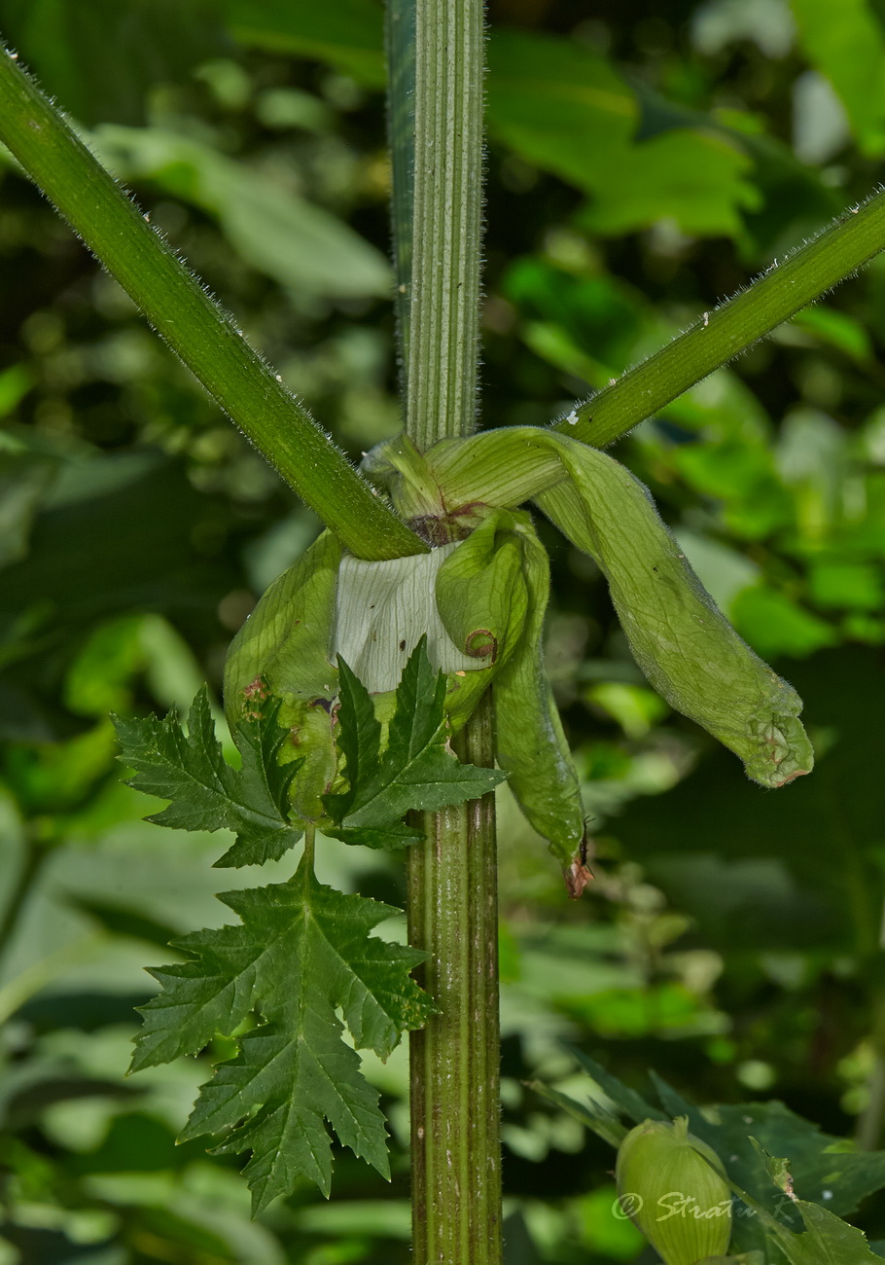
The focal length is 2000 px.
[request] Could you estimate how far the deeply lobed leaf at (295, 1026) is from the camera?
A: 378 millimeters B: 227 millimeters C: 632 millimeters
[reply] A
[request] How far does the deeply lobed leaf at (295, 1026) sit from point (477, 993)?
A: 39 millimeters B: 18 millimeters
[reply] A
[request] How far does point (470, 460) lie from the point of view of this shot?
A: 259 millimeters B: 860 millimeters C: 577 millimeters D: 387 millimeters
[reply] D
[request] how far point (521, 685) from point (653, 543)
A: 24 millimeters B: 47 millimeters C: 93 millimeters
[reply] B
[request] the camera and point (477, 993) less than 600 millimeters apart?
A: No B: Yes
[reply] B
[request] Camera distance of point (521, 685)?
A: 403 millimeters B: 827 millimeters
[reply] A
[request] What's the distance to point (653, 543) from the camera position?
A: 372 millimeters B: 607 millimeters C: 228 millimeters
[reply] A
